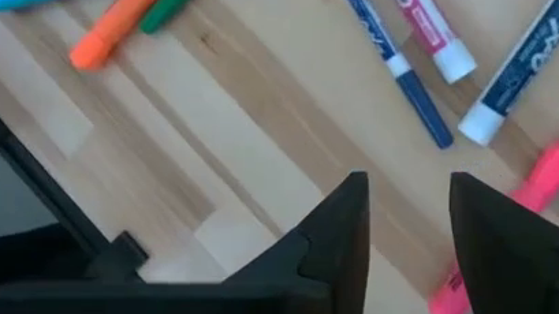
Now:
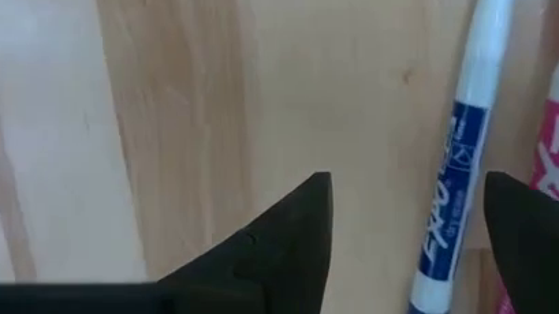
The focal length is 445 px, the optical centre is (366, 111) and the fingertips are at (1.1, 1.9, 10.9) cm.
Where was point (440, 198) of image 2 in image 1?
[365, 26]
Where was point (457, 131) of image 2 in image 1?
out of view
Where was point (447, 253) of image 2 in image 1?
[385, 43]
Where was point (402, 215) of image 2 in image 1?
[365, 59]
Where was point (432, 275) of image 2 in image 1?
[388, 57]
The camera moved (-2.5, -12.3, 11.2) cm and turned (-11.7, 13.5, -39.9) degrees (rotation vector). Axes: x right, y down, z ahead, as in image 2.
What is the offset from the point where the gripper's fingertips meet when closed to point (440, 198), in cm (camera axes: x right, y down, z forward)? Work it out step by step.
Match in image 1: (365, 26)
Lens distortion: small
Corrected for the turn = (365, 26) rotated by (11.7, -13.5, 39.9) degrees = (355, -83)
Disparity in y = -83 - 198 = -281 px
Pixels from centre = -83 - 111 = -194 px
Depth = (focal length * move down - pixels from centre * move ahead) / disparity = (445 * (-12.3) - (-194) * 11.2) / (-281) = (-5473.5 - (-2172.8)) / (-281) = -3300.7 / (-281) = 11.7 cm
Right of the camera = (x - centre x) * depth / focal length = (440 - 366) * 11.7 / 445 = 1.9 cm
Down from the camera = (y - centre y) * depth / focal length = (198 - 111) * 11.7 / 445 = 2.3 cm
From the fingertips = (right, down, depth) - fingertips = (1.9, 2.3, 11.7) - (1.1, 1.9, 10.9) = (0.8, 0.4, 0.8) cm
Between the fingers? maybe
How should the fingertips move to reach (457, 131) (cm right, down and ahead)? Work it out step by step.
Match in image 1: out of view, so can't triangulate
Depth by eye: about 11.2 cm
Right of the camera = (x - centre x) * depth / focal length = (457 - 366) * 11.2 / 445 = 2.3 cm
Down from the camera = (y - centre y) * depth / focal length = (131 - 111) * 11.2 / 445 = 0.5 cm
From the fingertips = (right, down, depth) - fingertips = (2.3, 0.5, 11.2) - (1.1, 1.9, 10.9) = (1.2, -1.4, 0.3) cm
Between the fingers? maybe
